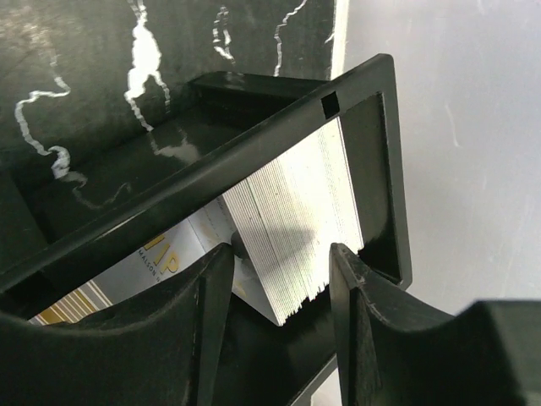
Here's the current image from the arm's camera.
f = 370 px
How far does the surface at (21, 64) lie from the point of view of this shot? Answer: 12.8 centimetres
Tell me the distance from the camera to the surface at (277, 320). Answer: 15.2 centimetres
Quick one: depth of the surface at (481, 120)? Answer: 19.3 centimetres
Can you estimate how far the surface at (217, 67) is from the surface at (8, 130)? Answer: 8.5 centimetres
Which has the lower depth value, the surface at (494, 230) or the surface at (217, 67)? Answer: The surface at (217, 67)
